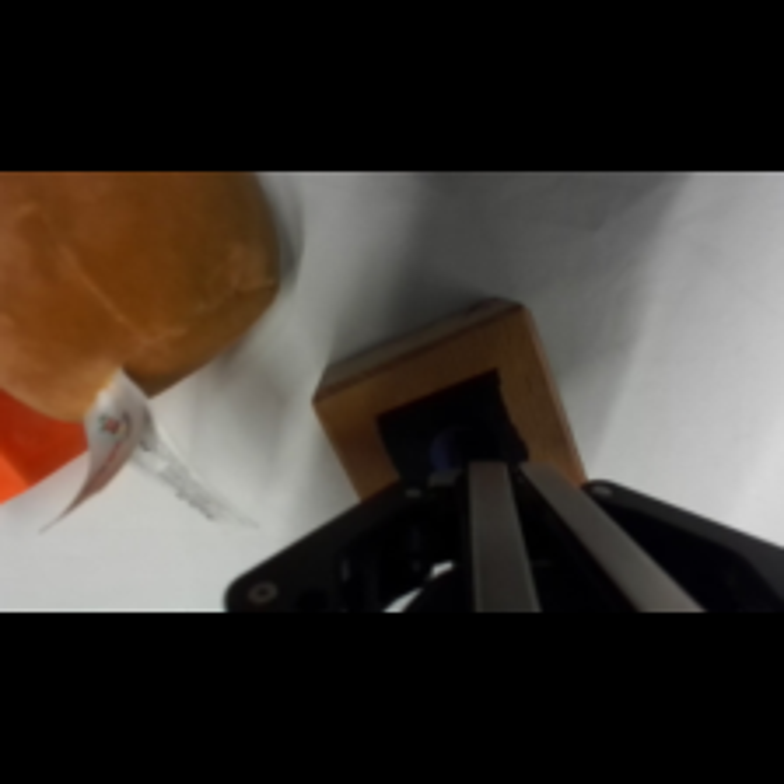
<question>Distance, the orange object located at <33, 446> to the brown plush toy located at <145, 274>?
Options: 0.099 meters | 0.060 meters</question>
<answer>0.099 meters</answer>
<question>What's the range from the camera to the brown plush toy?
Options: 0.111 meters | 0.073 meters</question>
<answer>0.111 meters</answer>
